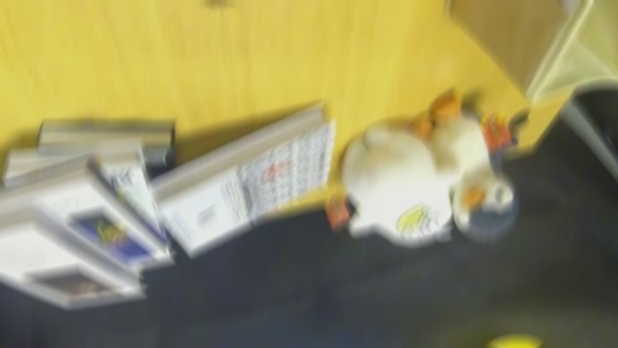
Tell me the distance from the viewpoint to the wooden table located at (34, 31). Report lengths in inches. Roughly 11.3 inches
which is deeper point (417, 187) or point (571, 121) Point (571, 121)
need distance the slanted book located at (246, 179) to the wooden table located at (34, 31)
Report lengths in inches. Roughly 12.5 inches
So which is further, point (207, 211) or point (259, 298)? Point (259, 298)
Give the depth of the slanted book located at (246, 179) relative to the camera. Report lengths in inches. Roughly 19.2 inches
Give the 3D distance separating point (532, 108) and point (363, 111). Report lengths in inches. Roughly 16.6 inches
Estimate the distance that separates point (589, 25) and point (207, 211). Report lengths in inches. Roughly 22.4 inches
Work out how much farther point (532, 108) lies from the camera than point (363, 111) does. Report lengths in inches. Roughly 6.4 inches
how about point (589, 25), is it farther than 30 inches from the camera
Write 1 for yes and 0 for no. 0
